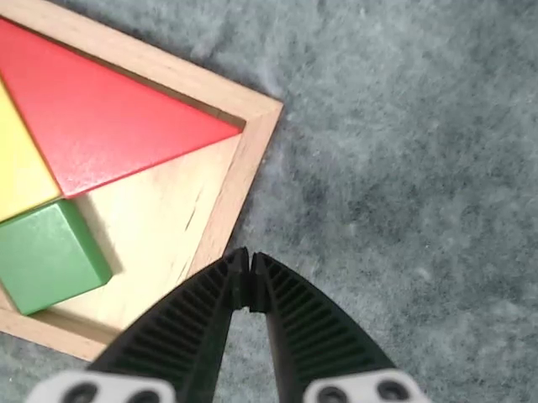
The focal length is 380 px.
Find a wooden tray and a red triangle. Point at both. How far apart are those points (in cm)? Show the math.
Wooden tray: pixel (161, 222), depth ≈ 15.1 cm
Red triangle: pixel (102, 126), depth ≈ 13.5 cm
Gap across the image ≈ 3.9 cm
Depth gap = 15.1 - 13.5 = 1.6 cm
Straight-line distance = √(gap across the image² + depth gap²) = √(3.9² + 1.6²) = 4.2 cm
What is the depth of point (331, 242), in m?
0.156
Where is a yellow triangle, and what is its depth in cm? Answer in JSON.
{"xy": [27, 182], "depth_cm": 13.8}
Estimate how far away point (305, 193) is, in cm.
15.2
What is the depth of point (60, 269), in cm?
14.3
